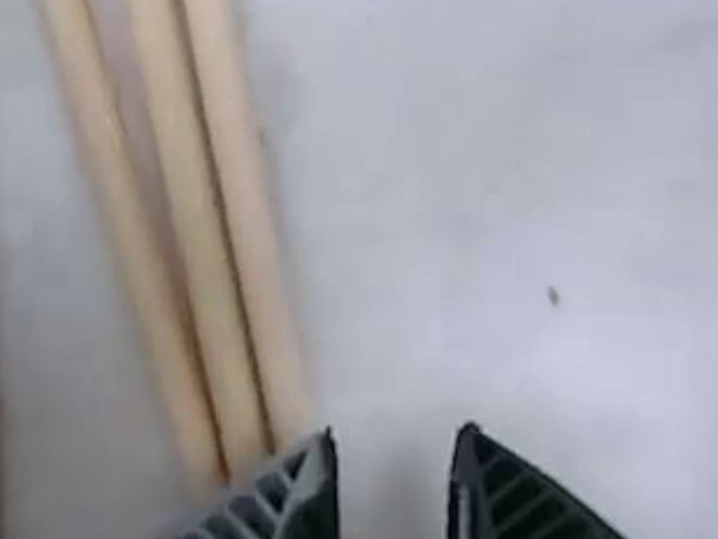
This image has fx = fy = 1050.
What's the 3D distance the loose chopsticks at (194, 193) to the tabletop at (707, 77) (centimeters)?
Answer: 6.5
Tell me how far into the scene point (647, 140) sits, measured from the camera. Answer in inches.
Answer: 5.1
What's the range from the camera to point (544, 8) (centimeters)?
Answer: 12.4
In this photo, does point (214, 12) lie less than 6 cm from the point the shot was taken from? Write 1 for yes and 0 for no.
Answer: 0
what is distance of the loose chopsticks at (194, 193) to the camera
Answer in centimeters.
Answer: 13.4
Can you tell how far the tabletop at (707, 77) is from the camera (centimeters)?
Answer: 12.5
